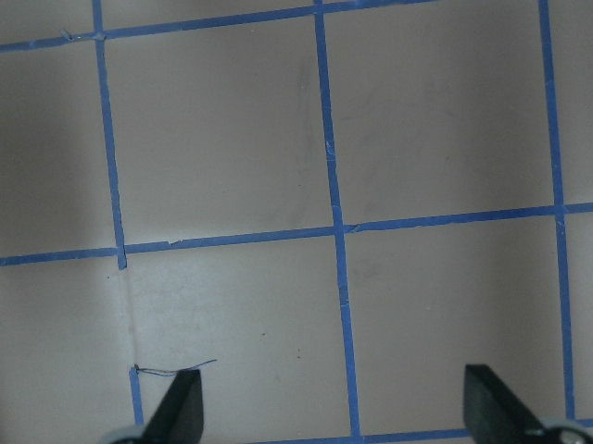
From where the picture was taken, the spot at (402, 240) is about 19 in away.
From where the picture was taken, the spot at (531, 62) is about 18 in away.
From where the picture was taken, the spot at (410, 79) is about 18 in away.
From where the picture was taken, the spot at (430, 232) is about 19 in away.
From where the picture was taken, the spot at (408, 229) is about 19 in away.
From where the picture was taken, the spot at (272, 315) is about 19 in away.
